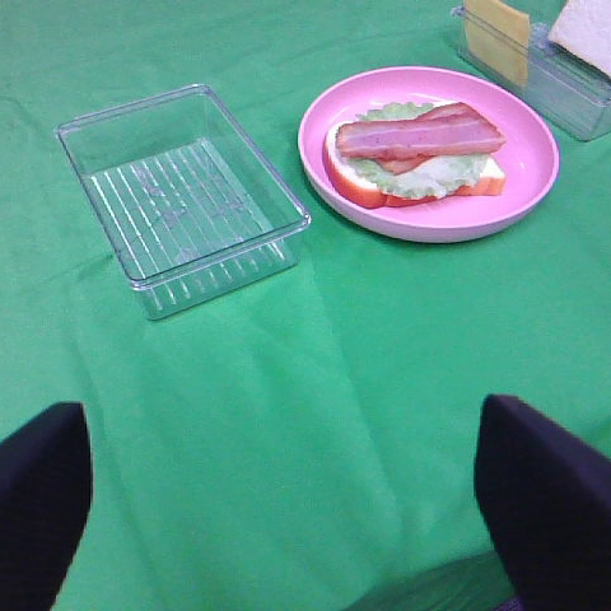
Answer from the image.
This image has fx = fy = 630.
Is the sandwich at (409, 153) narrow enough to fit between gripper fingers that open to 20 cm? Write 1 for yes and 0 for no.
1
Keeping the sandwich where it is, which way must the plate at (528, 155) be moved to reach it, right or left?
Left.
Which way must the bacon strip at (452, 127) move to be centred horizontally in the photo, right or left?
Left.
